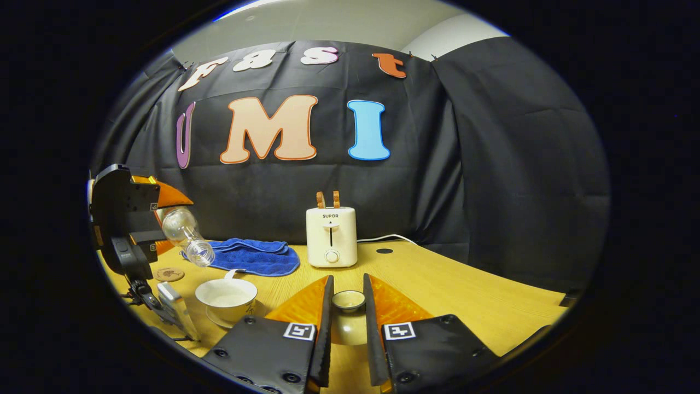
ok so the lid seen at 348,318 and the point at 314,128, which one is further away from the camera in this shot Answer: The point at 314,128.
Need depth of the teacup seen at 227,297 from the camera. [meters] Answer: 0.150 m.
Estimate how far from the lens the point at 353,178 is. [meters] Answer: 0.654 m.
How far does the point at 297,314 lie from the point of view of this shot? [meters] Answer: 0.078 m.
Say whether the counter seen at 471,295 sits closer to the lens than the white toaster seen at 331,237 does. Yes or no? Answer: Yes.
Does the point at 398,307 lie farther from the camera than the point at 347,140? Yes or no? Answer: No.
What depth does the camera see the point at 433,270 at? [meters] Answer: 0.363 m.
